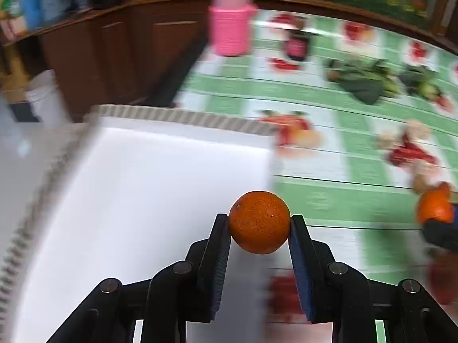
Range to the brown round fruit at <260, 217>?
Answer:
Approximately 11.0 centimetres
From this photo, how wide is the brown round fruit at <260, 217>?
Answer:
Approximately 2.9 centimetres
